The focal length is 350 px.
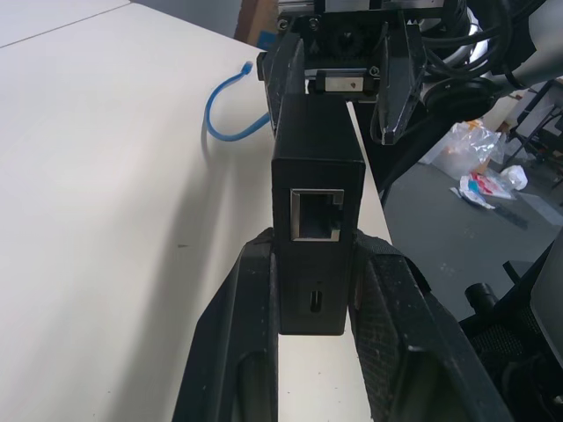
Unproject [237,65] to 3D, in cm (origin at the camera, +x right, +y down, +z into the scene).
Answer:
(-5.9, -19.6, 46.1)

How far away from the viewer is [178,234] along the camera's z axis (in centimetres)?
21.9

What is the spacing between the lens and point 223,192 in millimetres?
263

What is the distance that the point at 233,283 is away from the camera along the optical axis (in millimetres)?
72

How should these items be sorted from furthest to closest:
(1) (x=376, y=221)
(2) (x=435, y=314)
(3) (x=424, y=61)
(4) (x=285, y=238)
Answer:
(1) (x=376, y=221) → (3) (x=424, y=61) → (4) (x=285, y=238) → (2) (x=435, y=314)

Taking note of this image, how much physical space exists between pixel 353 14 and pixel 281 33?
0.035 metres

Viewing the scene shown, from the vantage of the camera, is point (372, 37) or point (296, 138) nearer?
point (296, 138)

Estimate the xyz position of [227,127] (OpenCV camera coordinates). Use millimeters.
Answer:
(-52, -81, 333)

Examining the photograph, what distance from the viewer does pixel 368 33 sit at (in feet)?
0.523

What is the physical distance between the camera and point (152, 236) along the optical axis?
0.692 ft

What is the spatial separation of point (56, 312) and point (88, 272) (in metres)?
0.026

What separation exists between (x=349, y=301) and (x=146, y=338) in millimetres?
118

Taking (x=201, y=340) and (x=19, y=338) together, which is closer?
(x=201, y=340)

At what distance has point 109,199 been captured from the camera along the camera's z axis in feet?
0.722

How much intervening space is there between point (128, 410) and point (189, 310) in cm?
5.3

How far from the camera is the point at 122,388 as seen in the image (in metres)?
0.147

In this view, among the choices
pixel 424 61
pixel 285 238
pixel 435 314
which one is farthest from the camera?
pixel 424 61

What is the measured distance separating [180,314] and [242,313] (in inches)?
5.11

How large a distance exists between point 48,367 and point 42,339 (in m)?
0.013

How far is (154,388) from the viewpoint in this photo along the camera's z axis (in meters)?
0.152

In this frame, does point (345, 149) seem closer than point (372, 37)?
Yes

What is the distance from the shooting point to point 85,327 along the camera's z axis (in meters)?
0.160

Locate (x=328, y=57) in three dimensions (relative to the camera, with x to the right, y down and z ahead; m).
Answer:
(0.022, -0.073, 0.162)
